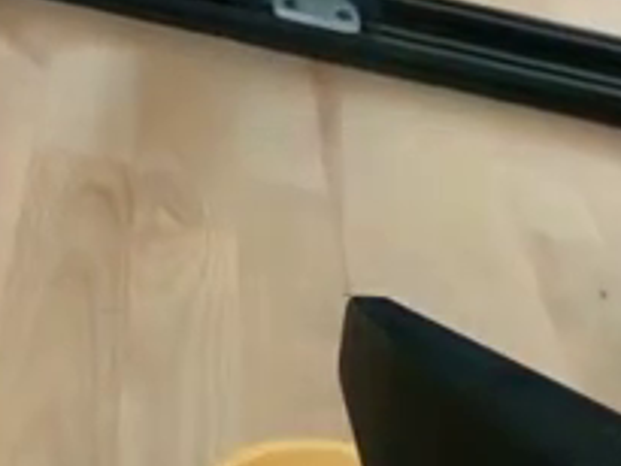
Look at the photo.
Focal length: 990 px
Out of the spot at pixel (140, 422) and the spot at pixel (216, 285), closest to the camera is the spot at pixel (140, 422).
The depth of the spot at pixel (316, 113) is 508 millimeters.
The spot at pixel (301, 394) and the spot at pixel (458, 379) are 282 millimeters apart.
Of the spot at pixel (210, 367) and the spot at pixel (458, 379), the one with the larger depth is the spot at pixel (210, 367).
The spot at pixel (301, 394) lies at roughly 366 millimeters from the camera.
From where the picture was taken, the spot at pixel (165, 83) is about 480 millimeters away.
